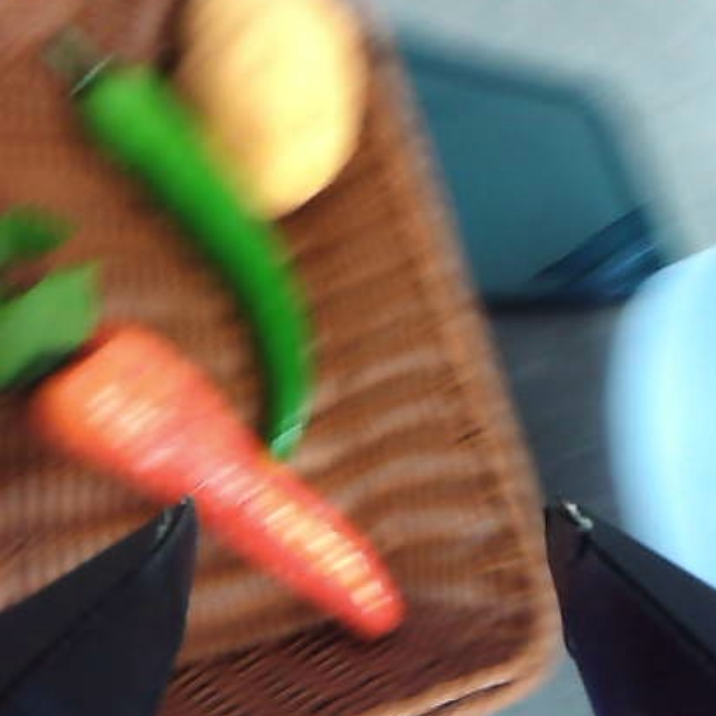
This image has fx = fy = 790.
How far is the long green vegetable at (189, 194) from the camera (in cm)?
28.0
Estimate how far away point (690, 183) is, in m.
0.581
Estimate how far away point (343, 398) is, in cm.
31.6
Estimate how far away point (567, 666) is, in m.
0.353
